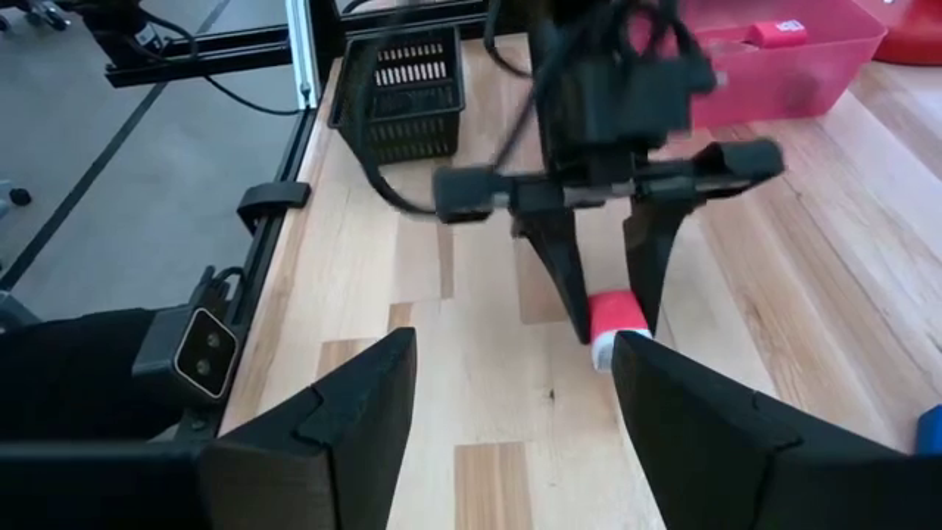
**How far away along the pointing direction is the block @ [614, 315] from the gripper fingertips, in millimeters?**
approximately 121 mm

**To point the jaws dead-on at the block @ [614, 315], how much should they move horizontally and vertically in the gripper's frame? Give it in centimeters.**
6.2 cm to the right, 5.2 cm down

